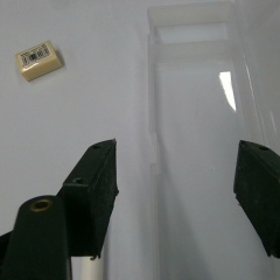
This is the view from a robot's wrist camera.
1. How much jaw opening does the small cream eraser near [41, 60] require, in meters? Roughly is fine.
I'd say 0.03 m.
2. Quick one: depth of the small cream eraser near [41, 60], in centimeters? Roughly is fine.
About 21 cm.
